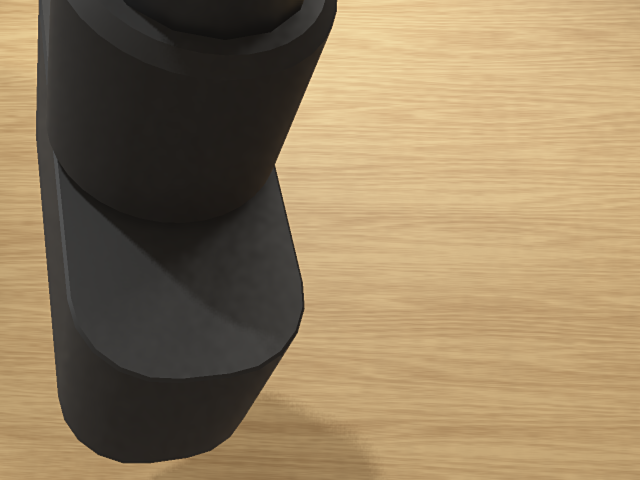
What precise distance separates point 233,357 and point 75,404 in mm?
48

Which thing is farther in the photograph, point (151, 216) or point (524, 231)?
point (524, 231)

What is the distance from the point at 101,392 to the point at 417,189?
0.887 ft

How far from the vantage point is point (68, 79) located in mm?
163

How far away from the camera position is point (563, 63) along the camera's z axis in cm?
44.4

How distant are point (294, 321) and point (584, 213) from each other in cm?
27.2

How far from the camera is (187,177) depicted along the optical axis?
173 mm

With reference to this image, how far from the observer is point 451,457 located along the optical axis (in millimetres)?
394

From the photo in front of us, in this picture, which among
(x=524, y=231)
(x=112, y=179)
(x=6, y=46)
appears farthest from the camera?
(x=6, y=46)

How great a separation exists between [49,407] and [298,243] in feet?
0.471

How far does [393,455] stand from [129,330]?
0.246 meters

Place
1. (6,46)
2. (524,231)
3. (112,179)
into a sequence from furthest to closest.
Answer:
(6,46)
(524,231)
(112,179)

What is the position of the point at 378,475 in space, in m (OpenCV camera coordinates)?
(0.027, 0.108, 0.394)

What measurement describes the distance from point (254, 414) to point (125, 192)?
24.5 cm

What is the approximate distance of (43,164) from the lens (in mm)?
229

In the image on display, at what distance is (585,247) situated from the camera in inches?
16.39

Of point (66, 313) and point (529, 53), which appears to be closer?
point (66, 313)

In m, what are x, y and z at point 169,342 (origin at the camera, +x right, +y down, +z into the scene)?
(-0.031, 0.021, 0.177)

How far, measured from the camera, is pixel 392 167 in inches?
17.12

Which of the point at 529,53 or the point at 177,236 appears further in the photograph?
the point at 529,53

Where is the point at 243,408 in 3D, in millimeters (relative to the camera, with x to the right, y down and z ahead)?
(-18, 40, 206)

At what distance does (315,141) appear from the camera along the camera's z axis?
0.442 m

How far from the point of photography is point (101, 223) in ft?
0.610
